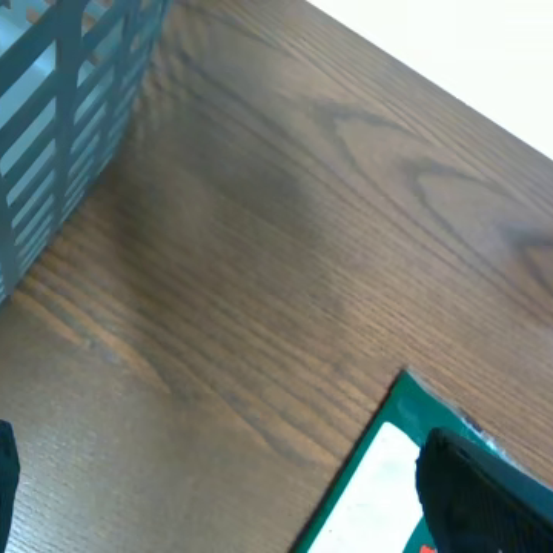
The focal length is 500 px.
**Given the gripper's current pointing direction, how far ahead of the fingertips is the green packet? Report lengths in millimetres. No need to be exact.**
149 millimeters

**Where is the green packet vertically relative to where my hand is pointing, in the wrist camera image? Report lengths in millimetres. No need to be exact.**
210 millimeters down

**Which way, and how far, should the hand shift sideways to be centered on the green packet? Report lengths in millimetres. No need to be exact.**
101 millimeters to the right

